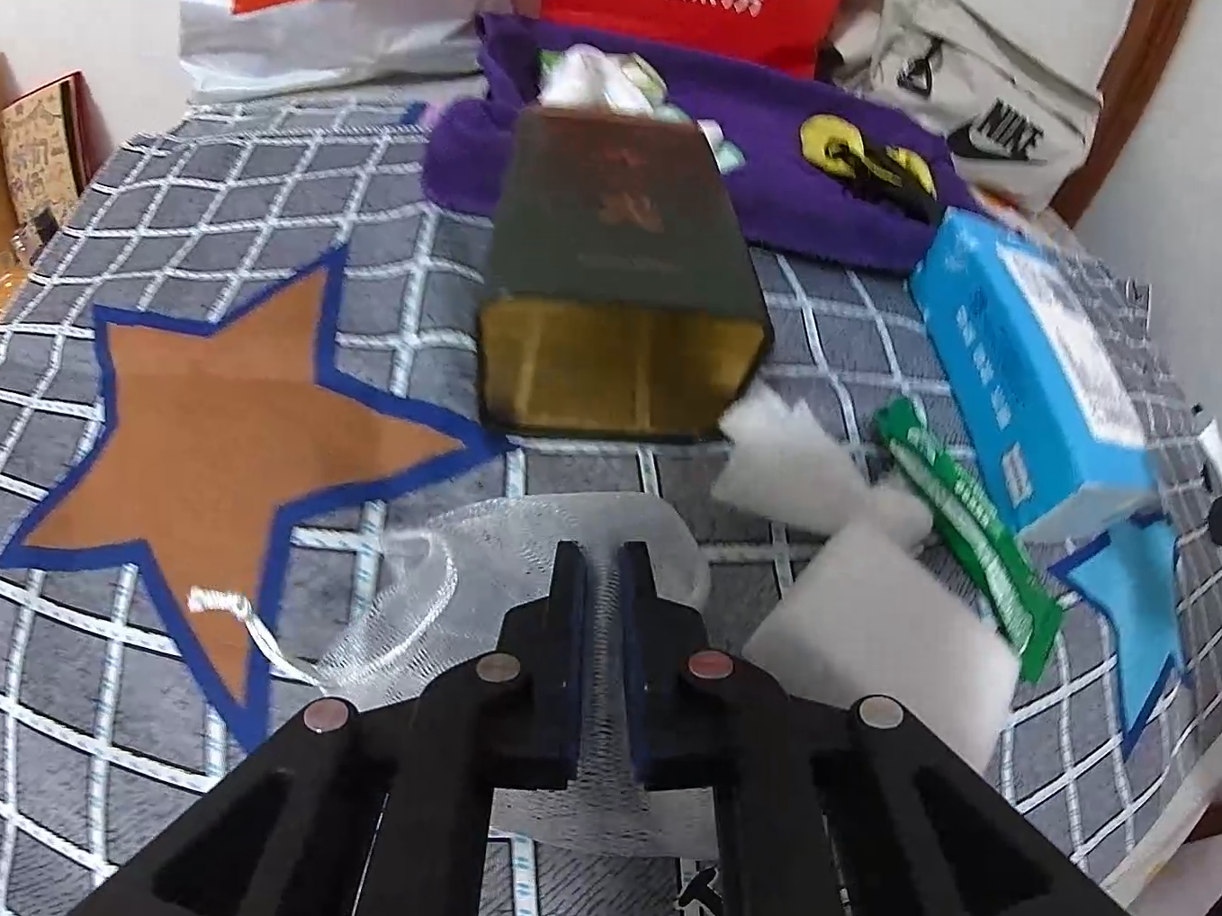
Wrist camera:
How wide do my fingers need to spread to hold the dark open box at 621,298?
Roughly 7.4cm.
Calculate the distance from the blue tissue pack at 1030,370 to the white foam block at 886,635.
Roughly 13.5cm.
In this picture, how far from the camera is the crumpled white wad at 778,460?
Roughly 16.1cm.
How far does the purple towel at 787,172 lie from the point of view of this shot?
Roughly 31.0cm.
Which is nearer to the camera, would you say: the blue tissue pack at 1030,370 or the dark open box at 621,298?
The dark open box.
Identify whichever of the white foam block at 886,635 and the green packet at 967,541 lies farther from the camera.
The green packet.
